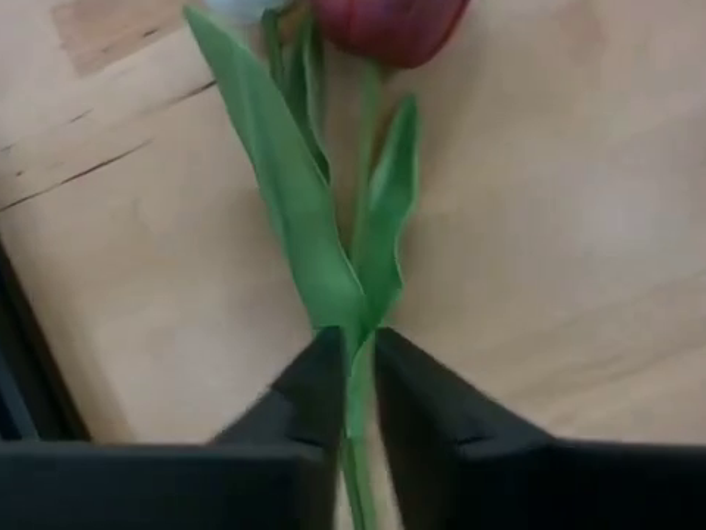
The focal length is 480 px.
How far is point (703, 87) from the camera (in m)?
0.142
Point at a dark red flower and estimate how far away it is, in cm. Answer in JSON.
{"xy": [396, 31], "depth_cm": 12.2}
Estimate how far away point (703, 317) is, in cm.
14.9
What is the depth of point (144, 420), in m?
0.176
